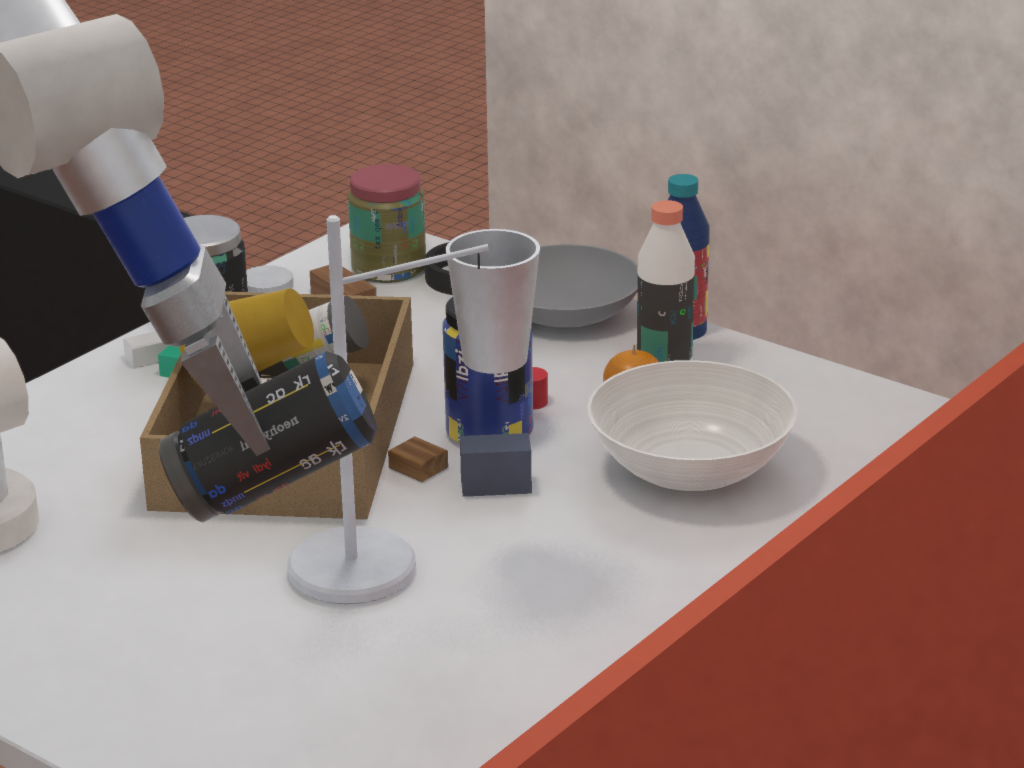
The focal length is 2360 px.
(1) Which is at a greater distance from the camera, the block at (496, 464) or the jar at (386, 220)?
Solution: The jar.
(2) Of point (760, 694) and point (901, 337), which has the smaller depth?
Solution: Point (760, 694).
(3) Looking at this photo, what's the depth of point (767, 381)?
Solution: 2.19 meters.
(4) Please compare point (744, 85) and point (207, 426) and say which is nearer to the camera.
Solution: Point (207, 426).
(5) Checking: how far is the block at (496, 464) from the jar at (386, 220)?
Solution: 0.46 meters.
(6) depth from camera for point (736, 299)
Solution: 2.71 meters.
